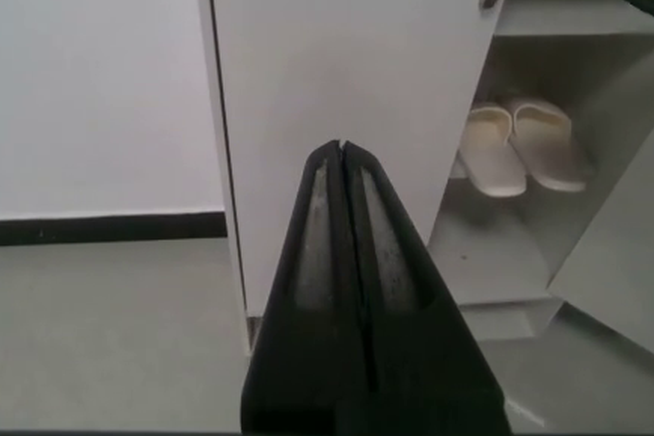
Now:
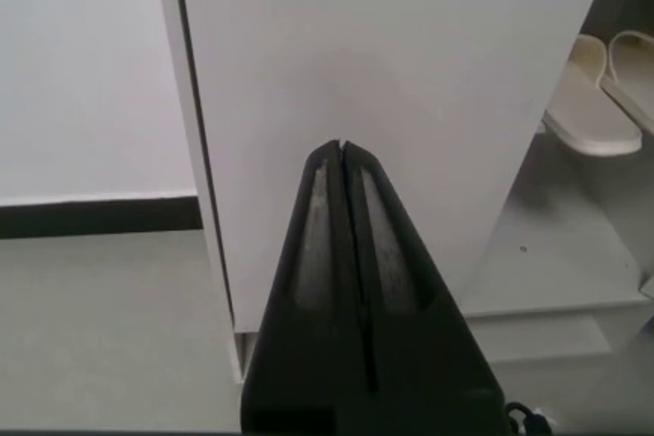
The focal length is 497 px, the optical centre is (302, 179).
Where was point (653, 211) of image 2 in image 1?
[557, 231]
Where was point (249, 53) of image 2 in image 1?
[272, 146]
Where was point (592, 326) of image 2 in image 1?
[522, 316]
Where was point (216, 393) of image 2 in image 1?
[235, 362]
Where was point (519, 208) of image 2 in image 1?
[463, 224]
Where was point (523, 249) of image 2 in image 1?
[465, 257]
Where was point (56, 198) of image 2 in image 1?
[109, 213]
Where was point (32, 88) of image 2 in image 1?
[100, 133]
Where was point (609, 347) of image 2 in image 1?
[532, 333]
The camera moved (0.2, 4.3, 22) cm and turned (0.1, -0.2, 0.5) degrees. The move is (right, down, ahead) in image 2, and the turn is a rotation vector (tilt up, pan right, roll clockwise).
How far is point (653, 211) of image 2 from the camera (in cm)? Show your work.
Same point in image 1: (557, 231)
Lens distortion: small
Without the rotation = (557, 231) rotated by (-0.1, 0.2, -0.5) degrees = (560, 230)
Shift in x = 560 − 653 = -93 px
Pixels from centre = 560 − 302 = 258 px
Depth = (focal length × move right − pixels from centre × move ahead) ÷ shift = (497 × 0.2 − 258 × 22) ÷ (-93) = (99.4 − 5676) ÷ (-93) = -5576.6 ÷ (-93) = 60.0 cm
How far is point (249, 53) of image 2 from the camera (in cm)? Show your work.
Same point in image 1: (272, 146)
Lens distortion: small
Without the rotation = (272, 146) rotated by (-0.1, 0.2, -0.5) degrees = (273, 147)
Shift in y = 147 − 53 = 94 px
Pixels from centre = 147 − 179 = -32 px
Depth = (focal length × move down − pixels from centre × move ahead) ÷ shift = (497 × 4.3 − (-32) × 22) ÷ 94 = (2137.1 − (-704)) ÷ 94 = 2841.1 ÷ 94 = 30.2 cm
